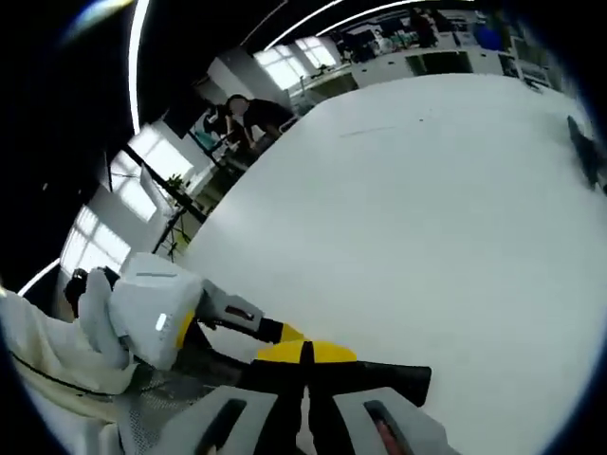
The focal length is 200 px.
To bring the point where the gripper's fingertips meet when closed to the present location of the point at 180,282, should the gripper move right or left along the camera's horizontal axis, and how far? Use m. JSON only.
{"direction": "left", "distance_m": 0.094}

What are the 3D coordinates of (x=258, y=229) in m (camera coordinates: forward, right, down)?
(0.426, -0.102, -0.031)

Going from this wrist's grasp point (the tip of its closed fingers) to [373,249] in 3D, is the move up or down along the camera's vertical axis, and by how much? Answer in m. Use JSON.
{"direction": "up", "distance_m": 0.049}

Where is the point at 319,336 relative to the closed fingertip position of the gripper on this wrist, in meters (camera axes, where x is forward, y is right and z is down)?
(0.080, 0.004, 0.049)

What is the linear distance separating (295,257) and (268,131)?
6.741 ft

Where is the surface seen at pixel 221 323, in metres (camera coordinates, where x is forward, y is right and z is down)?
(0.170, -0.081, 0.076)

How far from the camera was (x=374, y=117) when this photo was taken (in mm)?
464

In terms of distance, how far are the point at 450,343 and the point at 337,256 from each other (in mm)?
177

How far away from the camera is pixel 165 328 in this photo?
8.4 centimetres

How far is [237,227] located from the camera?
0.493 meters

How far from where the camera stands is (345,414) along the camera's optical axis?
0.148 ft

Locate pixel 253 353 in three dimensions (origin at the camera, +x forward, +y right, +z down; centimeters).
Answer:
(23.8, -7.0, 14.8)

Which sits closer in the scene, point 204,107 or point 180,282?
point 180,282

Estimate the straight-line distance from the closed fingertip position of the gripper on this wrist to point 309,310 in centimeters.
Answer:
11.2

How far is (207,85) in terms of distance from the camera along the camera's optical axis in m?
2.768

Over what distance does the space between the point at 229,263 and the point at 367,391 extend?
0.406m

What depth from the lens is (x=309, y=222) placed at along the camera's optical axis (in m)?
0.340

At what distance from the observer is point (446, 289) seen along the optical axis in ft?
0.520

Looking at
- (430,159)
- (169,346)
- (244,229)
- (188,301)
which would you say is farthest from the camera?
(244,229)

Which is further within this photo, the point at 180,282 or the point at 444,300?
the point at 444,300

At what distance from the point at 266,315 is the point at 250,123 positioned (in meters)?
2.233

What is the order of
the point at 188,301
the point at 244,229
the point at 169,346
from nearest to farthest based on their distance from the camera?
the point at 169,346 → the point at 188,301 → the point at 244,229

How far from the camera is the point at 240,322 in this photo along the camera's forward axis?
17.0 centimetres

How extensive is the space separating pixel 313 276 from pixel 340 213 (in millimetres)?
109

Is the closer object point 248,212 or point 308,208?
point 308,208

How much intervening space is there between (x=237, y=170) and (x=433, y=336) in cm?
231.3

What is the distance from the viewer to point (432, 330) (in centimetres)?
14.6
